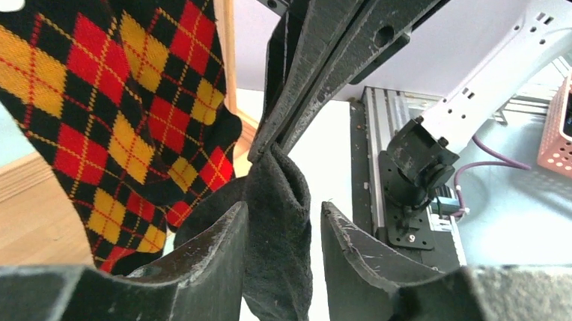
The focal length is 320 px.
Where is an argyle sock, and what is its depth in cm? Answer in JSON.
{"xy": [97, 63], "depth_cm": 18.3}
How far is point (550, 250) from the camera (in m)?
0.503
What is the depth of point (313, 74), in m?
0.139
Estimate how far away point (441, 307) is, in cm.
3.8
